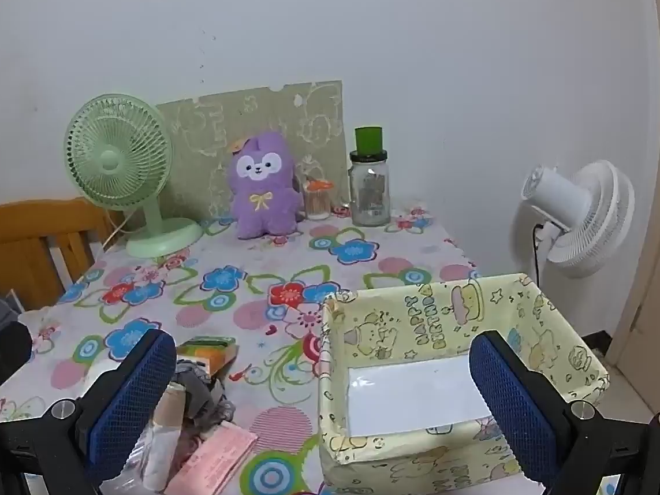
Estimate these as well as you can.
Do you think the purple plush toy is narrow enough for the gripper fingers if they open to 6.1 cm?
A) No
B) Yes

A)

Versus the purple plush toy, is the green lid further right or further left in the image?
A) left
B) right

B)

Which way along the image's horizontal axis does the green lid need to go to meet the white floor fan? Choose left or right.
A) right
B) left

A)

